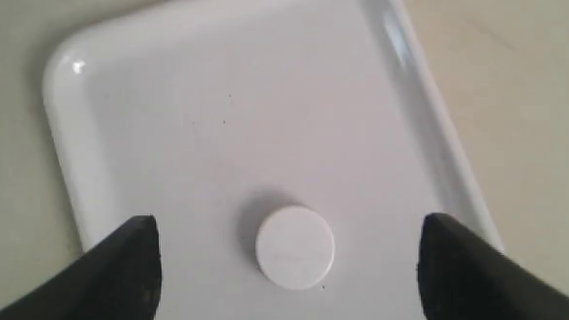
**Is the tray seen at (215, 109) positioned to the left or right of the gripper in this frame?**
left

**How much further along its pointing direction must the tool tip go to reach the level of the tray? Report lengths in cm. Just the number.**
14.6

